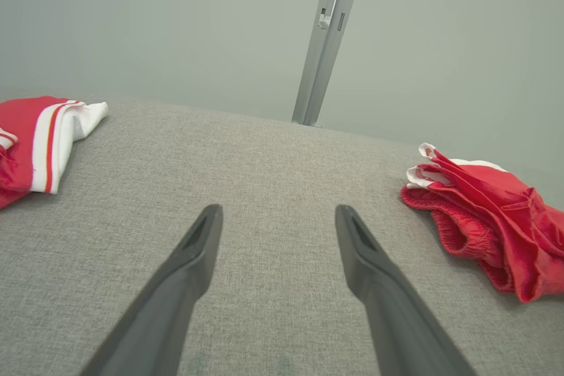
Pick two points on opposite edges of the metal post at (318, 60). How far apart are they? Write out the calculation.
Real size ≈ 7.0 cm
Endpoints: (306, 57), (334, 64)
Size in the image = √((334 − 306)² + (64 − 57)²) = 29 px
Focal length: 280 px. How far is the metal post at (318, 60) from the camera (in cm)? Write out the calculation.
Distance from the camera = focal length × real size ÷ size in the image = 280 × 7.0 ÷ 29 = 67.6 cm
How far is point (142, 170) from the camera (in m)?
0.26
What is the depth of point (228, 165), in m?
0.29
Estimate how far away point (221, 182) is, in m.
0.26
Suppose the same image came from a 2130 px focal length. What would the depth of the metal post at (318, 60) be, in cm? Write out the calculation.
Distance from the camera = focal length × real size ÷ size in the image = 2130 × 7.0 ÷ 29 = 514.1 cm
